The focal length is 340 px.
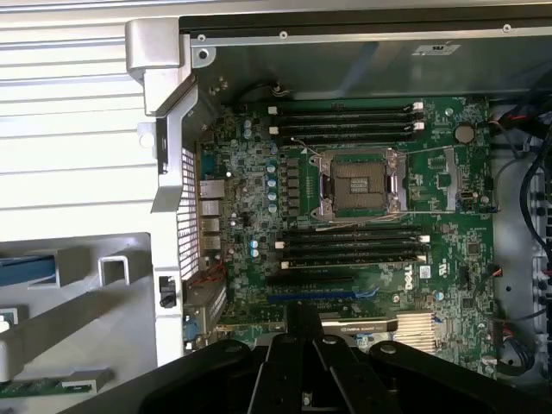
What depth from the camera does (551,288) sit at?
0.35 metres

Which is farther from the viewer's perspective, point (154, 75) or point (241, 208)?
point (241, 208)

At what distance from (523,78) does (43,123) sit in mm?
493

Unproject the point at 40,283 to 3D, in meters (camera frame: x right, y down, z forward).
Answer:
(-0.233, 0.072, 0.332)

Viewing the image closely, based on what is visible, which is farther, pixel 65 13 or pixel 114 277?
pixel 65 13

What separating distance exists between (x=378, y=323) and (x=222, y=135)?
0.24 metres

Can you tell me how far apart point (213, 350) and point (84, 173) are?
34.7 centimetres

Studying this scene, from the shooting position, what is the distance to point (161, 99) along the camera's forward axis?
210 millimetres

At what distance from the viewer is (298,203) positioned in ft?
1.16

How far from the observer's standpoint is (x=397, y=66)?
27.4cm

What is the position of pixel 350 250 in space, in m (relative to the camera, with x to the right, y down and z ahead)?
(0.077, 0.041, 0.349)

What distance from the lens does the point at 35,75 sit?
374 millimetres

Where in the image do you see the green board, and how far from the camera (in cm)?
(251,191), 35.8 cm

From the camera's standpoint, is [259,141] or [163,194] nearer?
[163,194]

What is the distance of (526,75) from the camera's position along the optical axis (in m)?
0.30

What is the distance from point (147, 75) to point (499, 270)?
14.52 inches

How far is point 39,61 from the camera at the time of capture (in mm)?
374

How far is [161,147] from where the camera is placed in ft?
0.73
